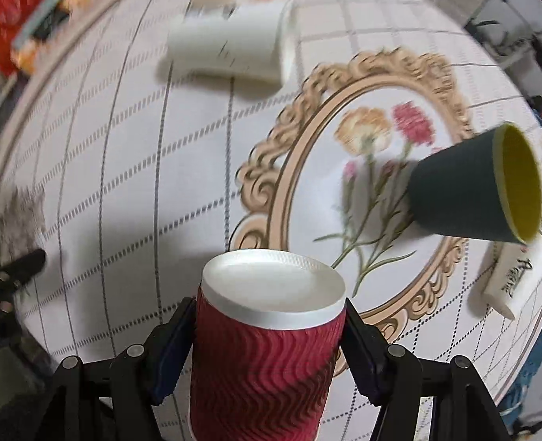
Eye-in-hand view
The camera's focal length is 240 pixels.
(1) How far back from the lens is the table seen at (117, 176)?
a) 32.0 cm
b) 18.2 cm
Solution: b
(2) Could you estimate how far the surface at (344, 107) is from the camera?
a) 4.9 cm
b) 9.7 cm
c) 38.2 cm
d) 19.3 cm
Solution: d
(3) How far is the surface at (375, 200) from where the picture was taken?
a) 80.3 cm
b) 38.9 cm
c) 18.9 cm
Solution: c
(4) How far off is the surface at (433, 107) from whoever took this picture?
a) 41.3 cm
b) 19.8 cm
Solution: b
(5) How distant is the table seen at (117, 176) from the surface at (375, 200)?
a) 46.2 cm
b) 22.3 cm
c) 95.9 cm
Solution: b
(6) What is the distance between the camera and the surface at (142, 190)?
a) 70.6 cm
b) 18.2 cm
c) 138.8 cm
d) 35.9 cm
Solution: b
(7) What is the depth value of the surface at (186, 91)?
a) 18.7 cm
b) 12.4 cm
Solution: a
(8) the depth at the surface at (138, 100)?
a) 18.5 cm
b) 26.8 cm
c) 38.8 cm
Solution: a
